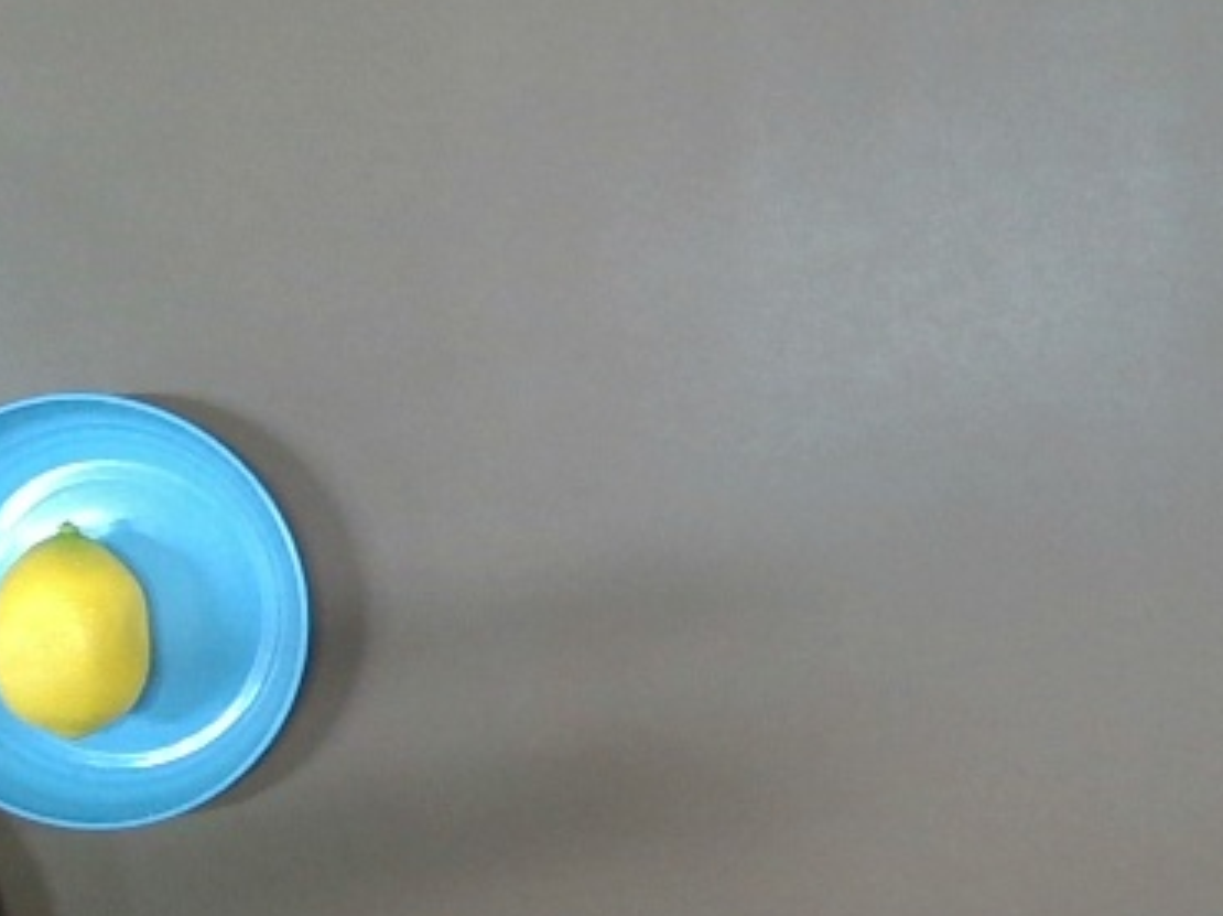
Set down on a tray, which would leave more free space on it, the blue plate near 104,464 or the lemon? The lemon
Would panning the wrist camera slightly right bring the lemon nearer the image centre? No
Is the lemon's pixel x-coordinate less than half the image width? Yes
